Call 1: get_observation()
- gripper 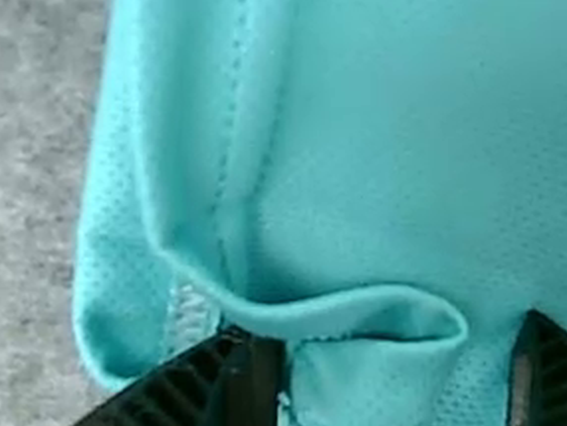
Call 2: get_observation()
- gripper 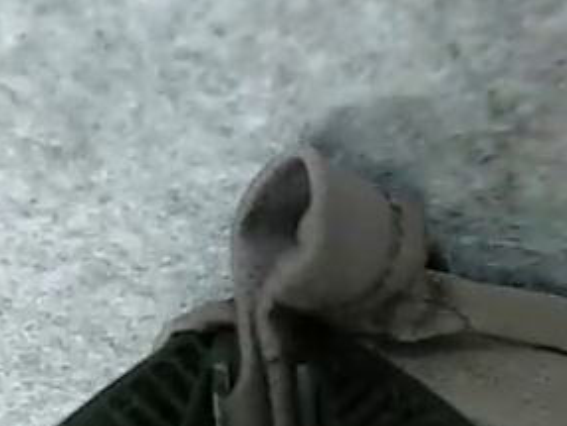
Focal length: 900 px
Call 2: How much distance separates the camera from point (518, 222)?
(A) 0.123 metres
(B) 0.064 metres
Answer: (A) 0.123 metres
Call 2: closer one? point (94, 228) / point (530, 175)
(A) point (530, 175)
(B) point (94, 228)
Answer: (A) point (530, 175)
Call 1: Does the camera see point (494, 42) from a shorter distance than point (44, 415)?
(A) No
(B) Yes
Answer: (B) Yes
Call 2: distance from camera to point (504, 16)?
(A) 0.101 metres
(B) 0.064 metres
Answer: (A) 0.101 metres
